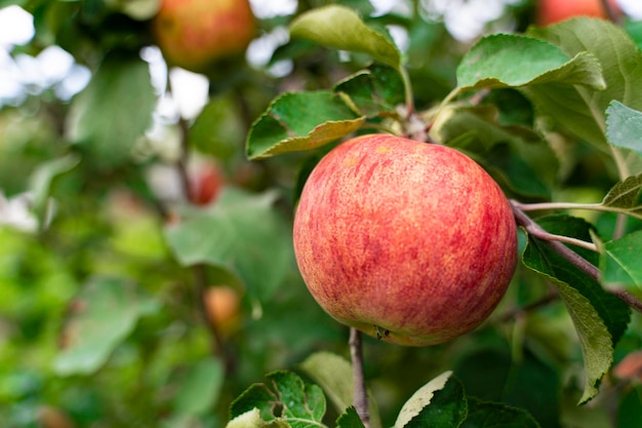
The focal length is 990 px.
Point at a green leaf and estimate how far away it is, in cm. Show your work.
Pixel: (580, 298)
Endpoints: (550, 218), (607, 370)
Span in pixels = √((607 - 550)² + (370 - 218)²) = 162 px
Real span ≈ 5.9 cm
Depth = focal length · real span / span in pixels = 990 · 5.9 / 162 = 36.1 cm
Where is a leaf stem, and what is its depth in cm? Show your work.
Pixel: (571, 206)
Endpoints: (513, 203), (637, 216)
Span in pixels = √((637 - 513)² + (216 - 203)²) = 125 px
Real span ≈ 4.7 cm
Depth = focal length · real span / span in pixels = 990 · 4.7 / 125 = 37.2 cm
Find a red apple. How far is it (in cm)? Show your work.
Pixel: (404, 239)
Endpoints: (304, 190), (507, 286)
Span in pixels = √((507 - 304)² + (286 - 190)²) = 225 px
Real span ≈ 7.6 cm
Depth = focal length · real span / span in pixels = 990 · 7.6 / 225 = 33.4 cm
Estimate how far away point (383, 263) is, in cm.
33.0
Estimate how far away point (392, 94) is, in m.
0.41
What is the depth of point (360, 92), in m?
0.40
